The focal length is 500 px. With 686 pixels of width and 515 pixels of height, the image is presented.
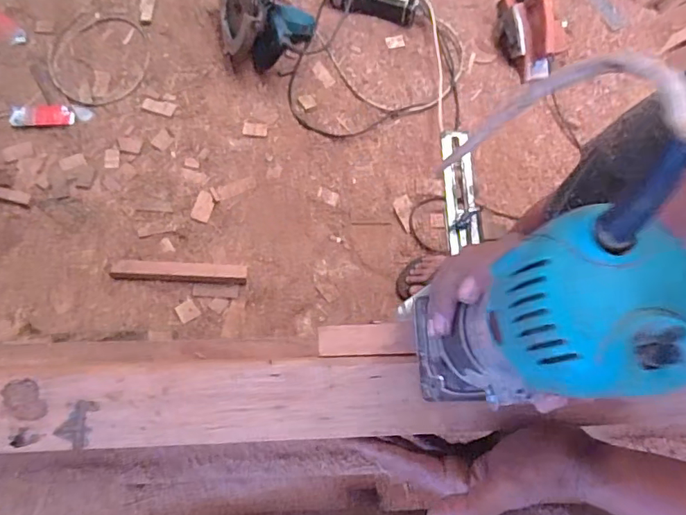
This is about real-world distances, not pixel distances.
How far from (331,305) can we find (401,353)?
882mm

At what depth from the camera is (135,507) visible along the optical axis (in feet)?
1.52

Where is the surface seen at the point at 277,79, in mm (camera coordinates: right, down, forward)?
(-187, -509, 1439)

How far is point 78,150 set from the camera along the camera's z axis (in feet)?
4.46

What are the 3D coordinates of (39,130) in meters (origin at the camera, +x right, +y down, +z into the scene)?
(-0.837, -0.349, 1.386)

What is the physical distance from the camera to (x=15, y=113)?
54.84 inches

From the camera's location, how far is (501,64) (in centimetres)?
145.7

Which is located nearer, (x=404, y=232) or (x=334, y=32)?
(x=404, y=232)

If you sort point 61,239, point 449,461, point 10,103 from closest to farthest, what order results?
1. point 449,461
2. point 61,239
3. point 10,103

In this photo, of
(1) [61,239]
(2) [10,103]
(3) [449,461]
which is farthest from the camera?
(2) [10,103]

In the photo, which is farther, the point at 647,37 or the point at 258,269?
the point at 647,37

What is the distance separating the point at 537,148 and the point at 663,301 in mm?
1309

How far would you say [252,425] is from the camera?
0.37 m

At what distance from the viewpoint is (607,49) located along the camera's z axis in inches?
59.00

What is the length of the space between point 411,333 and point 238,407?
142mm

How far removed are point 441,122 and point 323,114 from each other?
327 mm

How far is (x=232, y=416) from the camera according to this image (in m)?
0.37

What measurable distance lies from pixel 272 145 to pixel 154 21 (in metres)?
0.57

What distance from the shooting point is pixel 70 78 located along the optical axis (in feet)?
4.75

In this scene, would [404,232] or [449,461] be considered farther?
[404,232]

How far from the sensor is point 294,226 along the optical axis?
1301 millimetres

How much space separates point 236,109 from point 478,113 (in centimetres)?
67.6

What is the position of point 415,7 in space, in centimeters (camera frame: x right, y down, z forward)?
(21.2, -73.6, 147.9)
